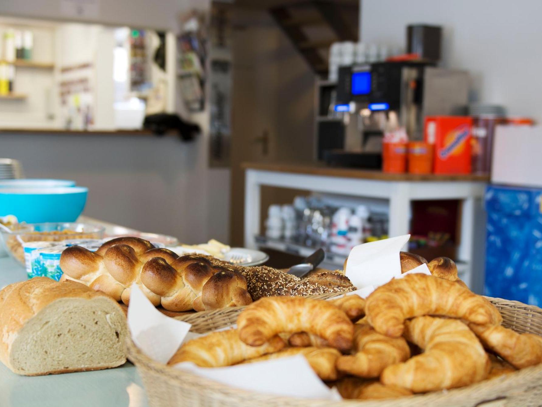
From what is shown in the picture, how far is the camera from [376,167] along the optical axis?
347 centimetres

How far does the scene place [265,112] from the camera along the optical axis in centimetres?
697

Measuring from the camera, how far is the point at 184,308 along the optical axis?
3.19 feet

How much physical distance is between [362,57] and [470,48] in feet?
2.17

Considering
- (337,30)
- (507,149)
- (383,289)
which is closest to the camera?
(383,289)

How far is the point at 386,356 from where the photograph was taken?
23.5 inches

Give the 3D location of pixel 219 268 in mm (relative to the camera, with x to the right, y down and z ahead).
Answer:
(-81, 101, 1019)

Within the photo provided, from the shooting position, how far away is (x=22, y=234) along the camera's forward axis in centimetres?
144

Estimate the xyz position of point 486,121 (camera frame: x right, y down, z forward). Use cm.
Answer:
(111, -42, 337)

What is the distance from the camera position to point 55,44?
813 cm

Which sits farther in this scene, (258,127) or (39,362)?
(258,127)

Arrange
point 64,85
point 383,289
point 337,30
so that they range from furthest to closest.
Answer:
point 64,85
point 337,30
point 383,289

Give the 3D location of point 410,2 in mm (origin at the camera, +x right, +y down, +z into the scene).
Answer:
(924, -1336, 4340)

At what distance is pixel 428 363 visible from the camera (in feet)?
1.89

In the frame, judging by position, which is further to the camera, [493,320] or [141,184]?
[141,184]

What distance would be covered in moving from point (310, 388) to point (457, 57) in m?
3.74

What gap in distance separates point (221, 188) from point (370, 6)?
6.84ft

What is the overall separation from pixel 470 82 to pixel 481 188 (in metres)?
0.92

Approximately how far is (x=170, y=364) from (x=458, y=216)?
288 cm

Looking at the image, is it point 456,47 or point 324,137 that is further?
point 324,137

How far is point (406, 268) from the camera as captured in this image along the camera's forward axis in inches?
35.3

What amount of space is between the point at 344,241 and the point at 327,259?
148mm

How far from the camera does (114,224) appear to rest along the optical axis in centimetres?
566
